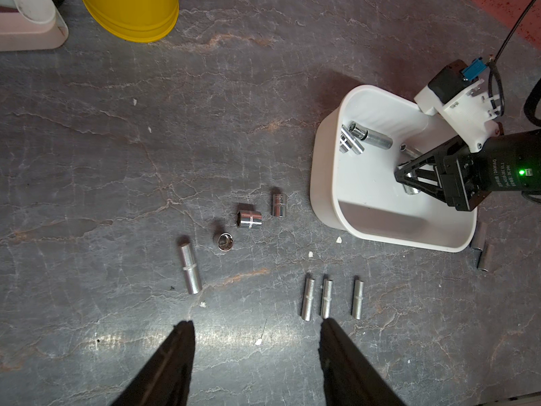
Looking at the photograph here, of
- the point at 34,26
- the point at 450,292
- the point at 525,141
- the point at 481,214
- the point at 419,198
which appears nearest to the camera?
the point at 34,26

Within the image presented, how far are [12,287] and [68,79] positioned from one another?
7.11 inches

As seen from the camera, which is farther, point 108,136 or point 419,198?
point 419,198

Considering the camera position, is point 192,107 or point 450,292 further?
point 450,292

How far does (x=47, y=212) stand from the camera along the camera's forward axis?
0.19 metres

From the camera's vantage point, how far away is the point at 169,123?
0.782 feet

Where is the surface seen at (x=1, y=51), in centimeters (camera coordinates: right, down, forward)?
(-23.6, -12.4, 18.3)

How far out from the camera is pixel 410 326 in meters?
0.37

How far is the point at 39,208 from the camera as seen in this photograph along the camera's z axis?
0.622ft

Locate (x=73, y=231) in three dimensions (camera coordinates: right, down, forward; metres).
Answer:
(-0.183, 0.025, 0.199)

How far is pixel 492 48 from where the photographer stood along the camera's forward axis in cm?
50.3

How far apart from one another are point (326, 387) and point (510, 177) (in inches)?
11.47

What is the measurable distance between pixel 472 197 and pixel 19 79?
1.553 feet

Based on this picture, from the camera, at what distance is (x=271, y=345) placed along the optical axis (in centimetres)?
27.4

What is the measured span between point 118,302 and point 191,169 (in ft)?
0.47

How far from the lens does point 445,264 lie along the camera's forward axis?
41.1 cm

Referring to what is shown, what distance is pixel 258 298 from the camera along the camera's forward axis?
271 mm
